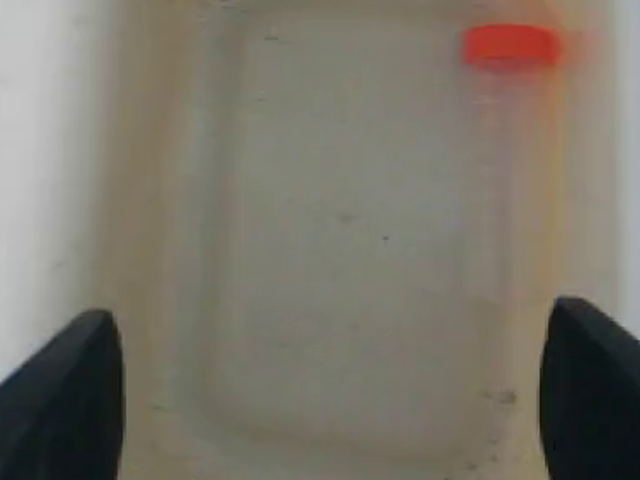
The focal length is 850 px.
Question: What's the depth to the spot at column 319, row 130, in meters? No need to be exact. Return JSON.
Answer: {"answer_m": 0.34}

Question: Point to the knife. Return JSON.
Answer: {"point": null}

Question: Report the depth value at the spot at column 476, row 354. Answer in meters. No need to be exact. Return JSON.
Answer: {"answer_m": 0.33}

